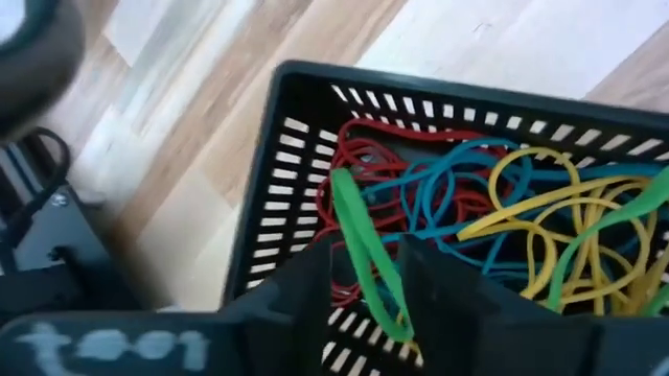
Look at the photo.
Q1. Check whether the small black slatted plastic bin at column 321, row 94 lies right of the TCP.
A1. no

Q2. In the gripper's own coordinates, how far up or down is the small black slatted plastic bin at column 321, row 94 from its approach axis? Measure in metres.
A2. It's 0.046 m up in the gripper's frame.

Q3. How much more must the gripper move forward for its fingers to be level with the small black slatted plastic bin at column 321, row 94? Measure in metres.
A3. Roughly 0.044 m ahead of the tips.

